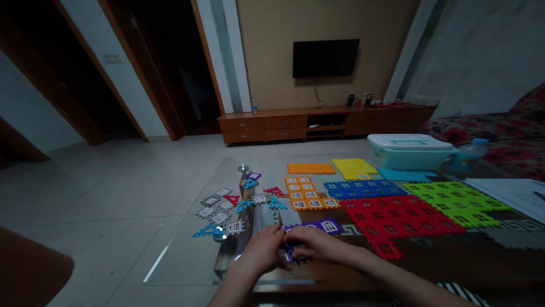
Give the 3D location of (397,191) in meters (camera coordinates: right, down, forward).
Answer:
(0.420, 0.169, 0.530)

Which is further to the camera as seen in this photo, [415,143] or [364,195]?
[415,143]

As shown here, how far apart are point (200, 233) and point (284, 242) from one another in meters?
0.22

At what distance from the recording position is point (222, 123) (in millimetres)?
1750

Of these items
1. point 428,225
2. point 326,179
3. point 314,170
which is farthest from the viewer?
point 314,170

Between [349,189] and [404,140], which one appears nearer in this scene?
[349,189]

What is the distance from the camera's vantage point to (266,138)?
6.639 feet

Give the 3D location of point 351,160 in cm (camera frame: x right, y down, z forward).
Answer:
(37.3, 4.6, 74.1)

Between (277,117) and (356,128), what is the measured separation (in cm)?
101.8

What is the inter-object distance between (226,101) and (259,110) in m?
0.45

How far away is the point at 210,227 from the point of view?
41.6 centimetres

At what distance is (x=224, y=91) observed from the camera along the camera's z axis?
75.17 inches

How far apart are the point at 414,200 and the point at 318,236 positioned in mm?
400

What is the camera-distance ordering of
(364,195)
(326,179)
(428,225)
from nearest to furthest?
(428,225)
(364,195)
(326,179)

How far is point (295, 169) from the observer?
68.7 cm

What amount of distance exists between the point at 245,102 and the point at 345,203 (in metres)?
1.92

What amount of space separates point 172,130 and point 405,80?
3.39 meters

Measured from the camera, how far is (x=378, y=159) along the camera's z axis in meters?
0.69

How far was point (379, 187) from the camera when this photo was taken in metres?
0.55

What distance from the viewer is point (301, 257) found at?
311mm

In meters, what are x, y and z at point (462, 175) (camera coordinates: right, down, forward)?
(0.747, 0.114, 0.627)

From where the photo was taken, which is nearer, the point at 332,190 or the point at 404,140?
the point at 332,190

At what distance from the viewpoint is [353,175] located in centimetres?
62.7
